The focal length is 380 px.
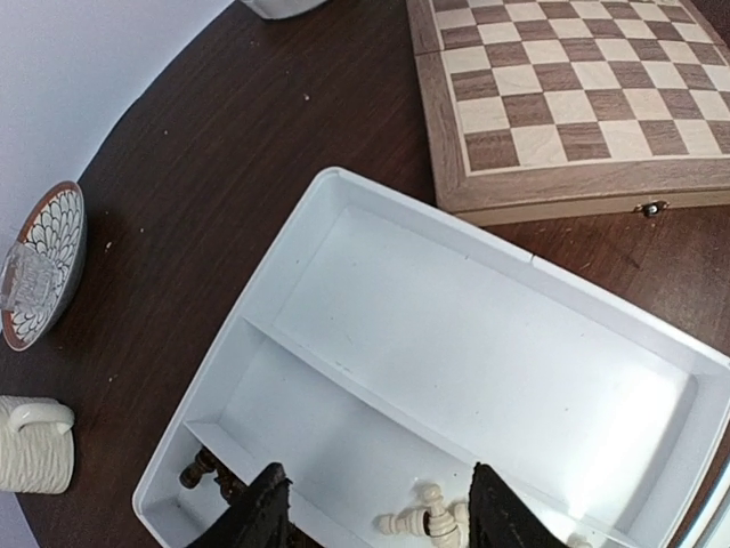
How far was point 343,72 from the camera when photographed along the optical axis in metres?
0.310

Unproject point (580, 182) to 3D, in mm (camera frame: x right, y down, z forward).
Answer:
(120, -61, 199)

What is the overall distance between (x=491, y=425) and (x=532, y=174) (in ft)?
0.479

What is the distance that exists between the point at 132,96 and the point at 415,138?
43.5 centimetres

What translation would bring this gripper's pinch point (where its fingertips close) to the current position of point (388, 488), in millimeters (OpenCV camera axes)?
(6, 62, 105)

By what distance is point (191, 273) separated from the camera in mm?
286

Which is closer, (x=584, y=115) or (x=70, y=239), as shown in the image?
(x=584, y=115)

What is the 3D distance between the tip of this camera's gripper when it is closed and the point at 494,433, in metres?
0.121

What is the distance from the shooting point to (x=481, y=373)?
20.4 centimetres

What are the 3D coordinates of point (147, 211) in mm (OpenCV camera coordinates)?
(-225, -72, 328)

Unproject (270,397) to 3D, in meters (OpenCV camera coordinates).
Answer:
(-0.068, 0.072, 0.233)

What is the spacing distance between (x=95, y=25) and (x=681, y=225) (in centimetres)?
64.9

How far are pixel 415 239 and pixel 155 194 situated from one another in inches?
10.57

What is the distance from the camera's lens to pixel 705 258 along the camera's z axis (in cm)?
18.5

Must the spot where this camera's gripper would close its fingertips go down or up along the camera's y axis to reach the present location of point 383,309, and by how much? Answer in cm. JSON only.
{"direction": "up", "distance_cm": 3.8}

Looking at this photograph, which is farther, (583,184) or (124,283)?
(124,283)

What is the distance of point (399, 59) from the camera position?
297mm

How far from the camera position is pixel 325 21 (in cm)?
34.8

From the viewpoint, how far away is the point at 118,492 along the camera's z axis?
9.74 inches

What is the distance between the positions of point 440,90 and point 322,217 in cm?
12.3

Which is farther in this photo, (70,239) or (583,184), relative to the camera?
(70,239)

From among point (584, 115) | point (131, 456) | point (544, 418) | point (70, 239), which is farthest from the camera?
point (70, 239)

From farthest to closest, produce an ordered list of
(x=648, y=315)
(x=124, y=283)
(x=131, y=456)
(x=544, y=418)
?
1. (x=124, y=283)
2. (x=131, y=456)
3. (x=544, y=418)
4. (x=648, y=315)

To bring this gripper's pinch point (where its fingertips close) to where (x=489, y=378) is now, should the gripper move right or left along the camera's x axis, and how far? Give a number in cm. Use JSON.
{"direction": "right", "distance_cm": 6.2}

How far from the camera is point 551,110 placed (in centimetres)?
21.7

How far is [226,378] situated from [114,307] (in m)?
0.173

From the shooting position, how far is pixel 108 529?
240 millimetres
